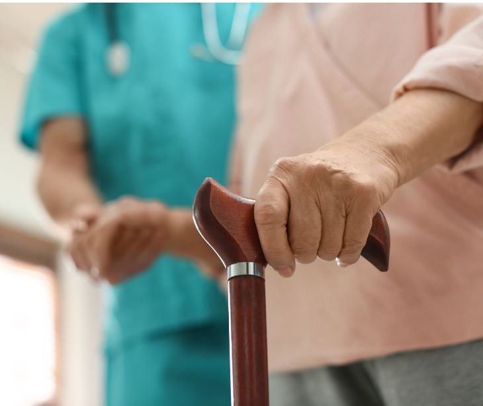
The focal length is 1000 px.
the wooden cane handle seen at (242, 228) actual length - 4.8 inches
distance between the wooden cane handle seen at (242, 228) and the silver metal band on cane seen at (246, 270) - 1.0 inches
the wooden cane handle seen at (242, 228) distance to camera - 24.5 inches
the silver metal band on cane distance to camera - 24.3 inches
